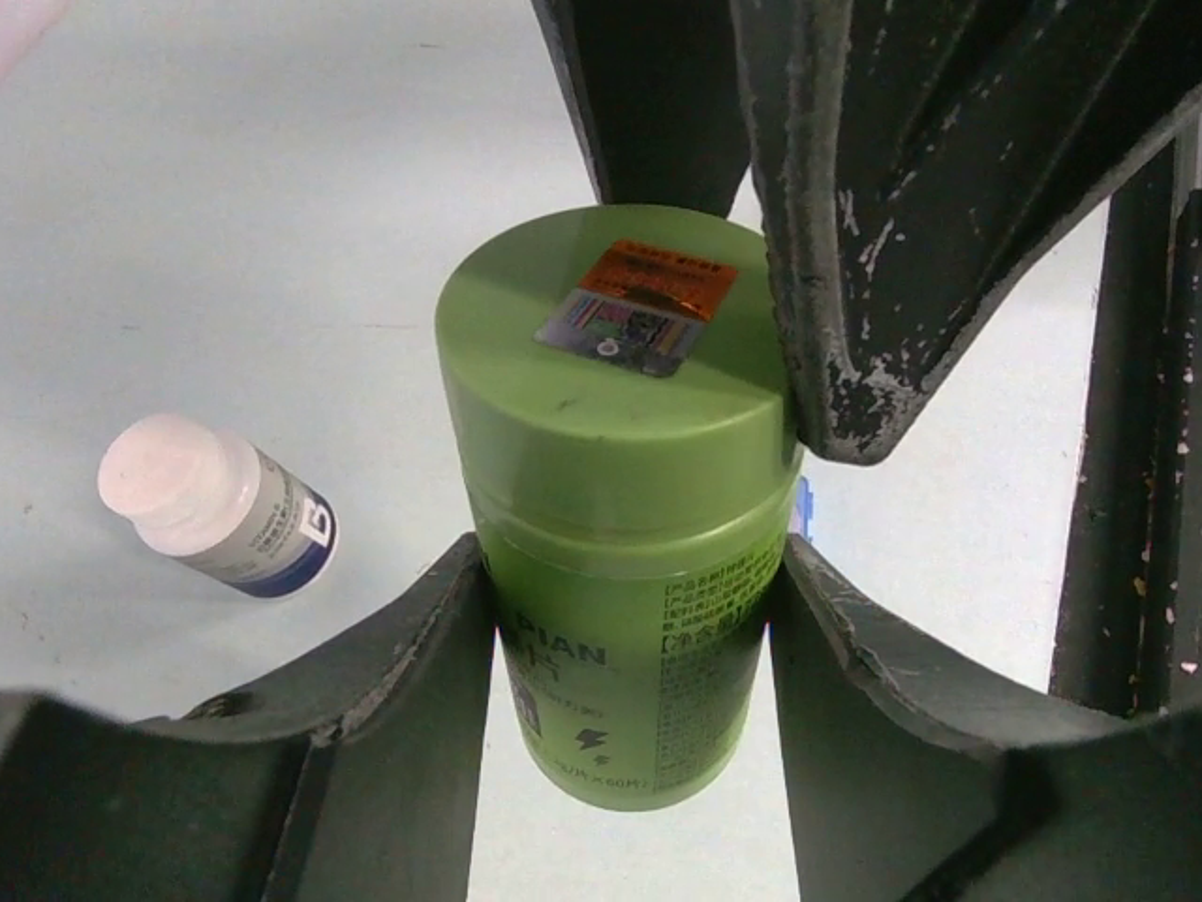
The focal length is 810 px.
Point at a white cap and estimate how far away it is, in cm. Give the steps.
Position in the image: (168, 461)
Edge pixels: (150, 418), (176, 524)
Size in pixels = √((176 - 150)² + (524 - 418)²) = 109 px
Real size ≈ 3.9 cm
Distance = focal length × real size / size in pixels = 810 × 3.9 / 109 = 29.0 cm
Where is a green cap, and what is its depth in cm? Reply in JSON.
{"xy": [609, 451], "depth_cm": 8.7}
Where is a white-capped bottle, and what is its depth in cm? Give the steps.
Position in the image: (228, 515)
Edge pixels: (107, 451), (329, 556)
Size in pixels = √((329 - 107)² + (556 - 451)²) = 246 px
Real size ≈ 9.1 cm
Distance = focal length × real size / size in pixels = 810 × 9.1 / 246 = 30.0 cm
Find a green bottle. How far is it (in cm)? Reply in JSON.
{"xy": [603, 314], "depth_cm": 9.9}
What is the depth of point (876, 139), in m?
0.070
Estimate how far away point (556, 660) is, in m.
0.121
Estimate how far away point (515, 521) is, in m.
0.102
